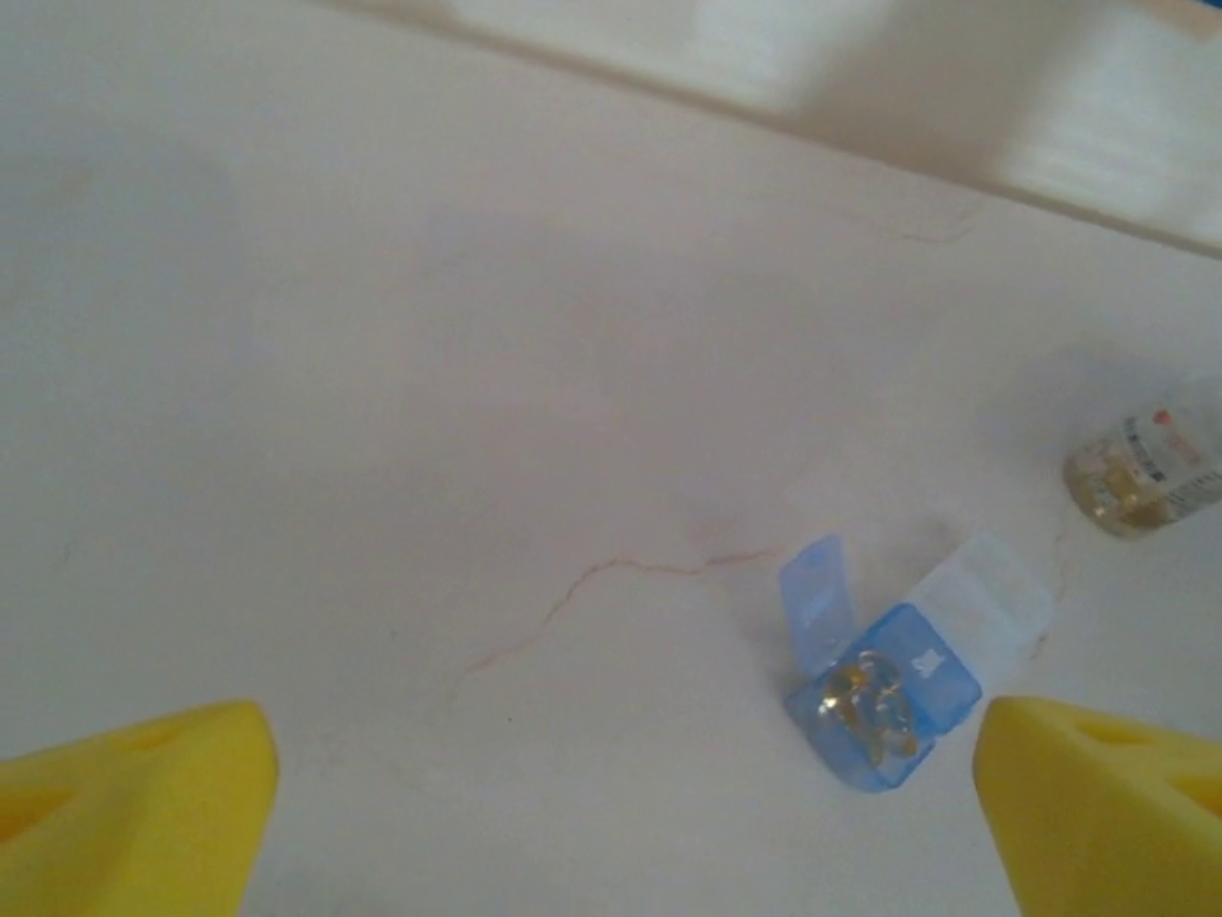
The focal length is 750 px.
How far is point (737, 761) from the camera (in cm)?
23.4
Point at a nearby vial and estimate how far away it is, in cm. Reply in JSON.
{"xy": [1142, 467], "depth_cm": 32.2}
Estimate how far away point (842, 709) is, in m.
0.233
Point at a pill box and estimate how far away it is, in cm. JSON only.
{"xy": [934, 640], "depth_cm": 25.4}
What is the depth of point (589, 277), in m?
0.328
